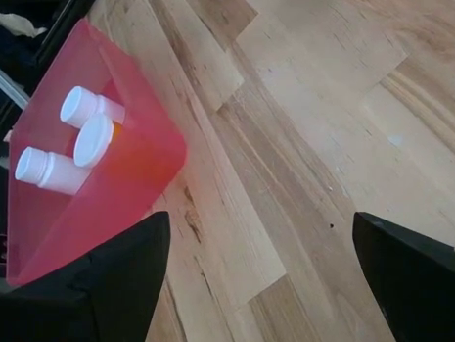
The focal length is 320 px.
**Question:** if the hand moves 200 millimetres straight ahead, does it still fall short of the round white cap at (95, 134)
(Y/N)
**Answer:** N

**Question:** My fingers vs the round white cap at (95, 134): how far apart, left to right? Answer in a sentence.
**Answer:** The TCP must translate sideways to align with the round white cap at (95, 134), by 118 millimetres to the left.

